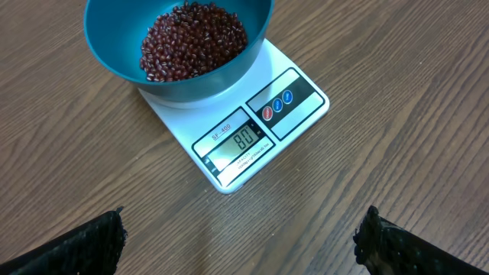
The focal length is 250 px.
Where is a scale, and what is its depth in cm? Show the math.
Pixel: (233, 128)
Endpoints: (181, 145), (290, 60)
Apparent span = sqrt((290 - 181)**2 + (145 - 60)**2) = 138 px
Real span ~ 15.1 cm
Distance from the camera = focal length * real span / apparent span = 250 * 15.1 / 138 = 27.4 cm
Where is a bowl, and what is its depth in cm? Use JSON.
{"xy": [118, 20], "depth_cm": 24.9}
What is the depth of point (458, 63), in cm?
28.4
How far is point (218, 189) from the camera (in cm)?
24.2
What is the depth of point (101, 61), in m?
0.20
